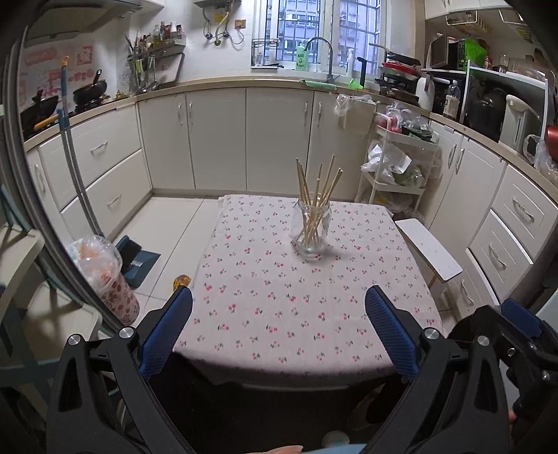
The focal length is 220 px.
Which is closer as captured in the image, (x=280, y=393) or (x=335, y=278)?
(x=335, y=278)

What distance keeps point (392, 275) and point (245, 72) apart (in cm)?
167.2

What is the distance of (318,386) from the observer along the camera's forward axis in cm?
29.9

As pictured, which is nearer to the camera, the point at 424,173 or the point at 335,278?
the point at 335,278

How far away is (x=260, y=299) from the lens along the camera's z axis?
1.249 feet

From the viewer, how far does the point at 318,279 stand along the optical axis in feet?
1.400

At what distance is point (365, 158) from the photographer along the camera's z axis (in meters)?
1.151

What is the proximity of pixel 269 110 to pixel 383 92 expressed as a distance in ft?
2.362

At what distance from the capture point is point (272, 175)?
1.324 m

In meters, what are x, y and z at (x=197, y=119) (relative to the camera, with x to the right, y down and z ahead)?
(-0.478, -0.643, 1.104)

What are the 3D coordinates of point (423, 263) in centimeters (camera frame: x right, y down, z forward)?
(68.9, 17.1, 84.2)

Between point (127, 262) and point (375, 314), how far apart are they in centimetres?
101.6

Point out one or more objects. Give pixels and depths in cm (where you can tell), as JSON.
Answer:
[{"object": "cherry-print tablecloth", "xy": [272, 307], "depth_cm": 36.8}, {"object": "mop handle", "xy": [72, 158]}, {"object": "clear glass jar", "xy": [311, 229]}, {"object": "flowered bin", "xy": [108, 279], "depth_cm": 54.8}, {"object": "dustpan", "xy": [138, 258]}]

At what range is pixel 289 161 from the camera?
1.259 m

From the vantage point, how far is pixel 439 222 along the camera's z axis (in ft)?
3.154

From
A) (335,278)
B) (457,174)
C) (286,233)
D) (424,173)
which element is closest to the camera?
(335,278)

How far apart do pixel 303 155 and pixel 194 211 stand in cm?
77.4

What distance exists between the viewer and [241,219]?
0.570 m
